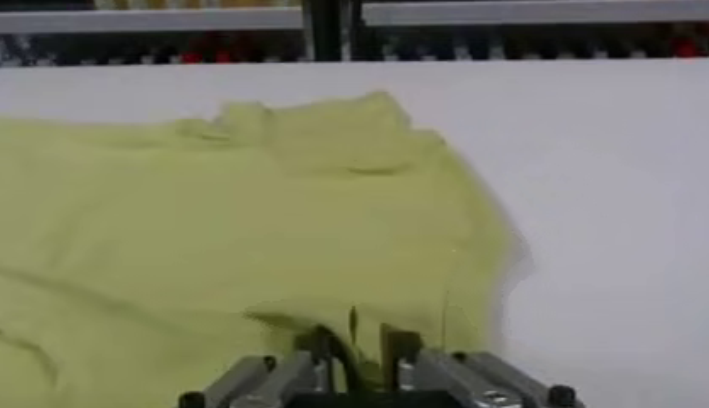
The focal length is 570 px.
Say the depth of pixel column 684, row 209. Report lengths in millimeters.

around 354 millimeters

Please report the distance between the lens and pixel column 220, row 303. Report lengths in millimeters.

around 296 millimeters

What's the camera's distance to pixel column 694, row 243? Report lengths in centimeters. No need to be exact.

around 33 centimeters

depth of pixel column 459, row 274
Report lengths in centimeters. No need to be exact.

around 31 centimeters

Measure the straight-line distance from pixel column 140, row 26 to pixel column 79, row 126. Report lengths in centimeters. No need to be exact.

around 69 centimeters

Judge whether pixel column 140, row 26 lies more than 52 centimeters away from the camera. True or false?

true

